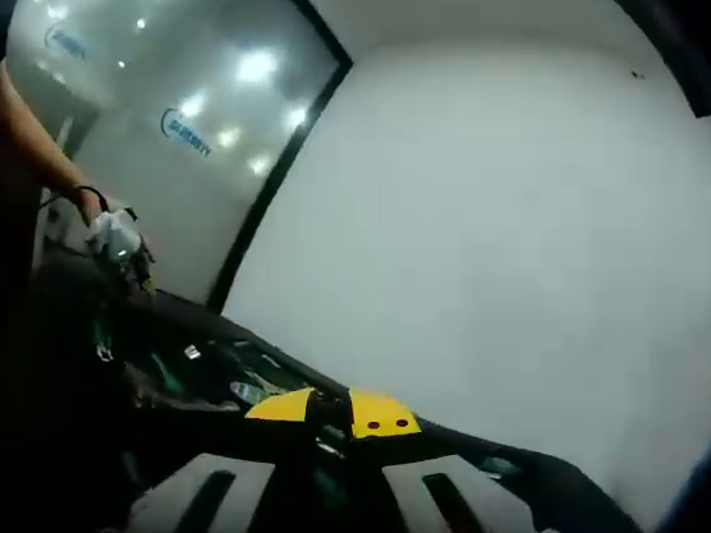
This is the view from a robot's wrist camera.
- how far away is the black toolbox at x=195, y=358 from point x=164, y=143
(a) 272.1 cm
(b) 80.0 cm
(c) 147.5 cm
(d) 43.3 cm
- b
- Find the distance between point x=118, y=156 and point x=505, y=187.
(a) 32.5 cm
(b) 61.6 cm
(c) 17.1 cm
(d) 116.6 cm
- d
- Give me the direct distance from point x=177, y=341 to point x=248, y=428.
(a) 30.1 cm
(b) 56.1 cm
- a
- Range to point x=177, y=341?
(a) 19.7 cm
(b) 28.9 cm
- b
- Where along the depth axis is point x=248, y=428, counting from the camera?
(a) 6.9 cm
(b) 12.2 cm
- a
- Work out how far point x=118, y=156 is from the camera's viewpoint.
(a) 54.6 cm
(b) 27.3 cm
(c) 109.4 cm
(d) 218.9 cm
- a
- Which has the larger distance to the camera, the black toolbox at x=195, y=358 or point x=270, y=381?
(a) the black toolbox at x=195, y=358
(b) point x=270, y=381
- b
